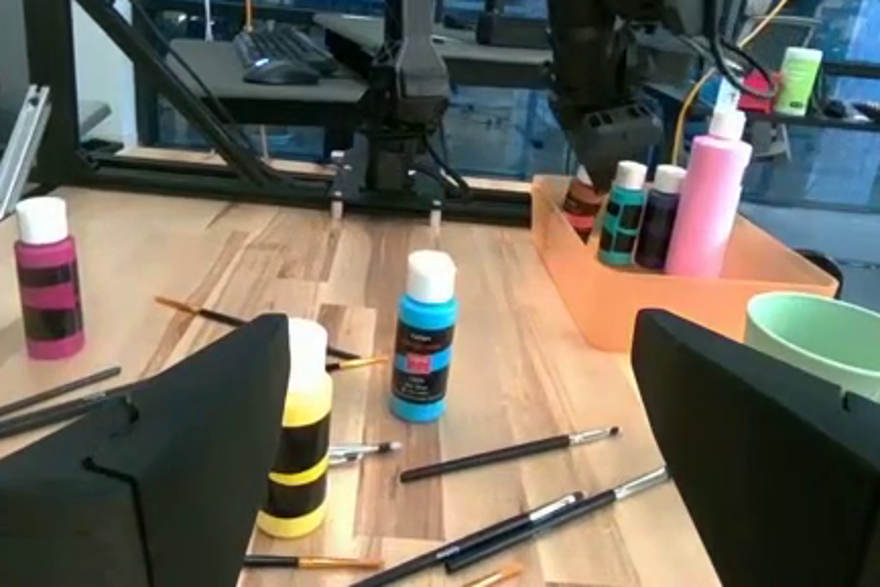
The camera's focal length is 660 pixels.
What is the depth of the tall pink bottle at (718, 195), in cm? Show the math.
Physical span ≈ 5.0 cm
Opposite edges: (682, 187), (739, 201)
Span in the image = √((739 − 682)² + (201 − 187)²) = 59 px
Distance = focal length × physical span / span in the image = 660 × 5.0 / 59 = 55.9 cm
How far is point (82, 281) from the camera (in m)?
0.519
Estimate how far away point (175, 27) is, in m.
3.322
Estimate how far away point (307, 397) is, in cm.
27.9
